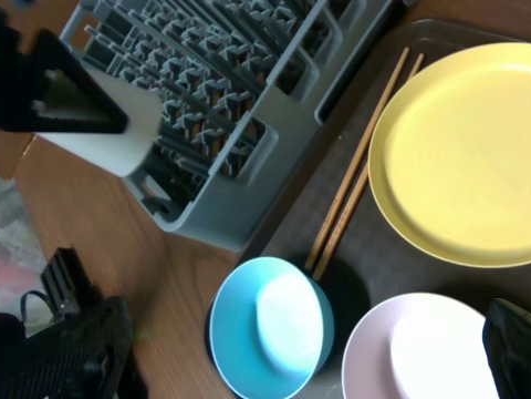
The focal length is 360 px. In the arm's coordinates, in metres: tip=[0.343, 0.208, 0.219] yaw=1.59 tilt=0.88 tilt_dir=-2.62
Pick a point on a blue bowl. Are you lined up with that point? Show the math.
Blue bowl: pixel (272, 325)
Going straight down, the gripper lands at: (443, 322)
Error right in the picture ≈ -0.162 m
Error up in the picture ≈ -0.004 m
Picture right, in the arm's axes = (cos(yaw), sin(yaw)) = (cos(1.59), sin(1.59)) = (-0.019, 1.000)
Picture up, in the arm's axes = (-sin(yaw), cos(yaw)) = (-1.000, -0.019)
Move = error right · picture right + error up · picture up = -0.162 · (-0.019, 1.000) + (-0.004) · (-1.000, -0.019) = (0.007, -0.162) m
Goal = tip + move = (0.343, 0.208) + (0.007, -0.162) = (0.350, 0.046) m
Length of the move = √(0.007² + (-0.162)²) = 0.162 m
Lined up (within 0.02 m)? 0.162 ≥ 0.02, so no
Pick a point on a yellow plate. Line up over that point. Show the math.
Yellow plate: pixel (502, 151)
Going straight down, the gripper lands at: (443, 322)
Error right in the picture ≈ 0.058 m
Error up in the picture ≈ 0.131 m
Picture right, in the arm's axes = (cos(yaw), sin(yaw)) = (cos(1.59), sin(1.59)) = (-0.019, 1.000)
Picture up, in the arm's axes = (-sin(yaw), cos(yaw)) = (-1.000, -0.019)
Move = error right · picture right + error up · picture up = 0.058 · (-0.019, 1.000) + 0.131 · (-1.000, -0.019) = (-0.132, 0.056) m
Goal = tip + move = (0.343, 0.208) + (-0.132, 0.056) = (0.211, 0.264) m
Length of the move = √((-0.132)² + 0.056²) = 0.143 m
Lined up to begin with (within 0.02 m)? 0.143 ≥ 0.02, so no
